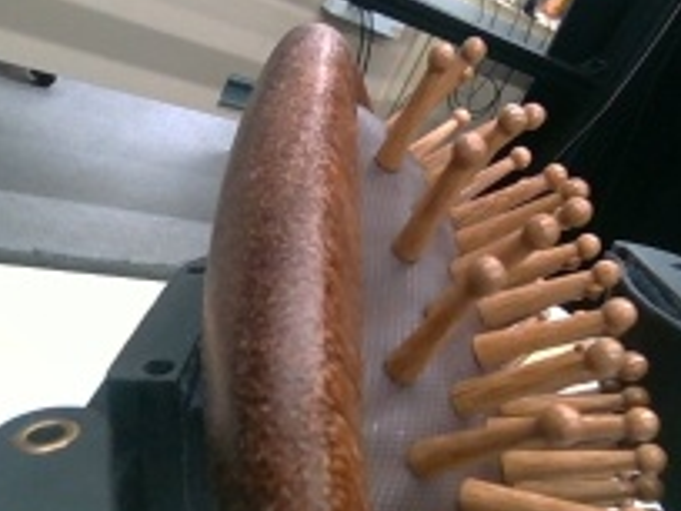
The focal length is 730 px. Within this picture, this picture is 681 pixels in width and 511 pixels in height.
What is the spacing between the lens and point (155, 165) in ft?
5.949

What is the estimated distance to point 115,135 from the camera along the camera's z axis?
72.72 inches

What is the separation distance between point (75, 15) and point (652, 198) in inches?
44.91

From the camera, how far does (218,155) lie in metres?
2.023

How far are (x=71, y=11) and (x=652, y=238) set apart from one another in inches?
45.77

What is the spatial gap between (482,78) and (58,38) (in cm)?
86.6

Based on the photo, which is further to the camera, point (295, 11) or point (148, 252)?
point (148, 252)

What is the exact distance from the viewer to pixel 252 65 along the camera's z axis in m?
1.386

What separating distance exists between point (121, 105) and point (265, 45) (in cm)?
78.3

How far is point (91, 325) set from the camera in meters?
0.332

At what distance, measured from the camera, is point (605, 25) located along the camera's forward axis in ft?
4.246

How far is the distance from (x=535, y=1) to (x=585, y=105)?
0.387 metres

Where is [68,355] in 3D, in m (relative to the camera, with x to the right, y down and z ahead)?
(-0.114, 0.042, 0.304)

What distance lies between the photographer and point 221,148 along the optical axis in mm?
2071

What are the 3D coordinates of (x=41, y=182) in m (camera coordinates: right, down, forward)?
(-0.627, -0.154, 1.535)

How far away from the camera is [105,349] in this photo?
31.8 cm

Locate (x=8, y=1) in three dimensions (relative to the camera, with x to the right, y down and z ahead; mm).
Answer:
(-526, -402, 1157)

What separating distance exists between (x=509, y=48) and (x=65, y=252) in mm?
886

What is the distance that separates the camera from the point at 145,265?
145.6 centimetres

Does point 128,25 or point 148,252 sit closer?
point 128,25
